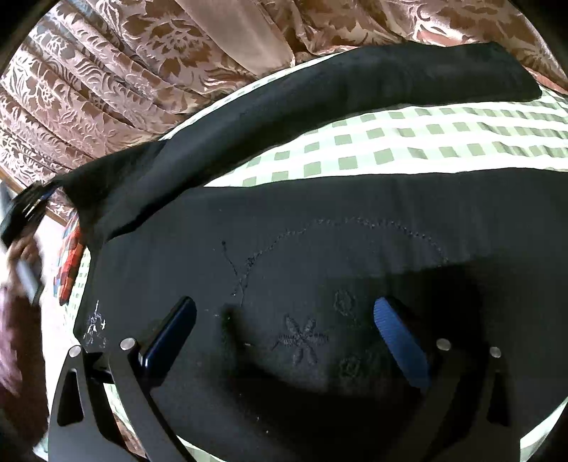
> Along the viewing direction, how far away is the green-checked bedsheet located at (408, 139) in centimeters? Tell me briefly.
Roughly 14.2 cm from the viewpoint.
> depth from camera for point (416, 94)
Measure in centimeters. Tell me briefly.
Around 14.5 cm.
> Would you say the embroidered flower located at (302, 341) lies more than 4.7 cm from where the camera is?
yes
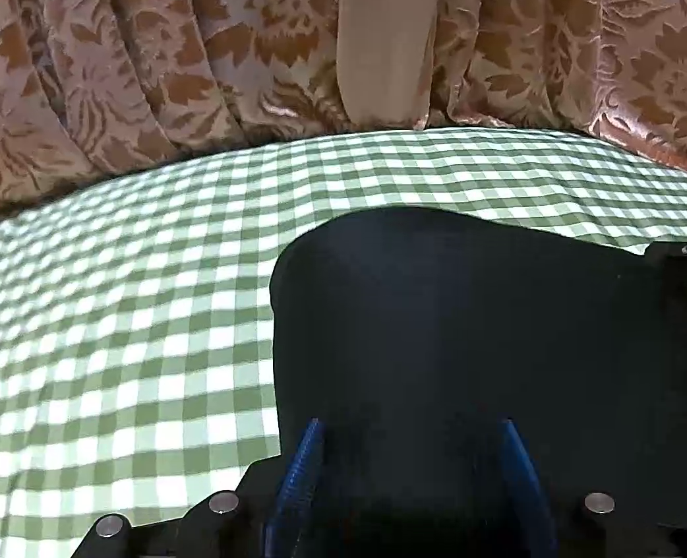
> Along the viewing direction, how far away is point (614, 152) in centimeters? Tell me briefly.
Roughly 40.6 cm from the viewpoint.
> depth from camera for the green checked cloth located at (84, 314)
Measure in centimeters. Tell me briefly.
Around 25.1 cm.
> Would you say point (306, 206) lies more than 70 cm from where the camera is?
no
